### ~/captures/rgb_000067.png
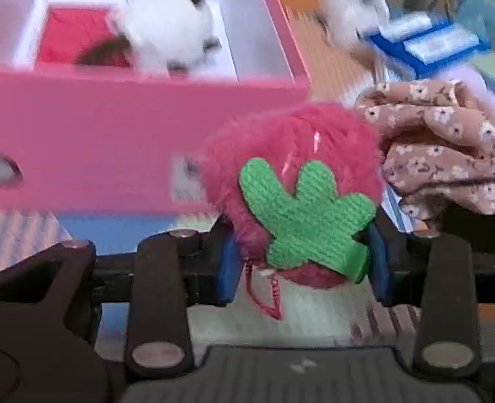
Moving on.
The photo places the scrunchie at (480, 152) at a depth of 145 mm.
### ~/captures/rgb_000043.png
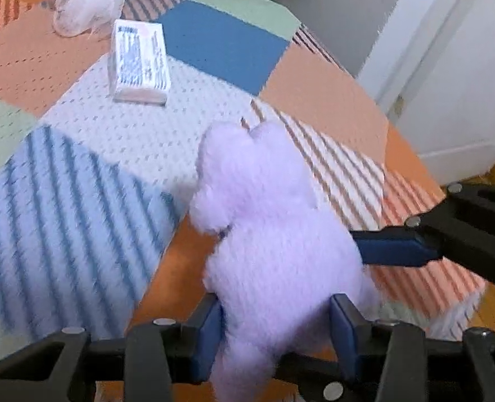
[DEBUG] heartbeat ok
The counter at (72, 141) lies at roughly 258 mm from the camera.
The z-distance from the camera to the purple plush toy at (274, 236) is 159 mm.
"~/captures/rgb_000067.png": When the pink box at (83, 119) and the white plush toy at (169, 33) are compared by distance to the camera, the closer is the pink box.
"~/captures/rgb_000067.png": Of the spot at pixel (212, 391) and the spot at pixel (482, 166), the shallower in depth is the spot at pixel (212, 391).
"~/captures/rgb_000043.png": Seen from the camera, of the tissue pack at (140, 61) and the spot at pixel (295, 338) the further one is the tissue pack at (140, 61).
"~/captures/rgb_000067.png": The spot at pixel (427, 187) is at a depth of 154 mm.
